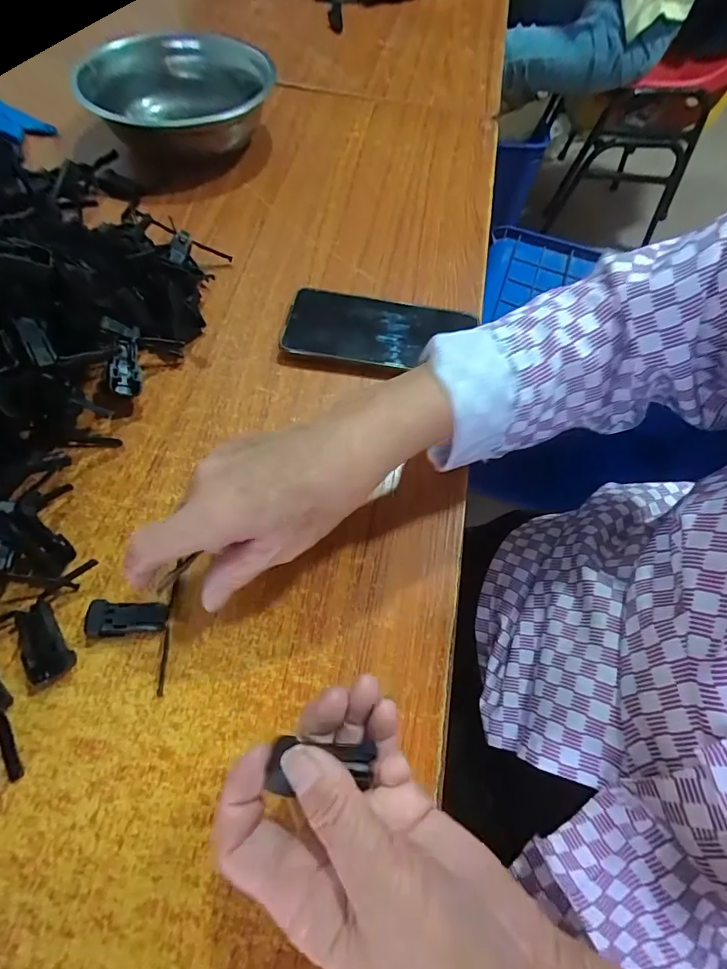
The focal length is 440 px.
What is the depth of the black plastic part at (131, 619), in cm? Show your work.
Endpoints: (84, 619), (167, 619)
True size: about 5.0 cm
Size in pixels = 167 - 84 = 83 px
Depth = focal length * true size / size in pixels = 440 * 5.0 / 83 = 26.5 cm
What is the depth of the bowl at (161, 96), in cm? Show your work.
Endpoints: (71, 83), (275, 83)
True size: about 23.9 cm
Size in pixels = 275 - 71 = 204 px
Depth = focal length * true size / size in pixels = 440 * 23.9 / 204 = 51.5 cm
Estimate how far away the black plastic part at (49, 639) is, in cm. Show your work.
Endpoints: (22, 611), (57, 680)
True size: about 4.5 cm
Size in pixels = sqrt((57 - 22)^2 + (680 - 611)^2) = 77 px
Depth = focal length * true size / size in pixels = 440 * 4.5 / 77 = 25.7 cm
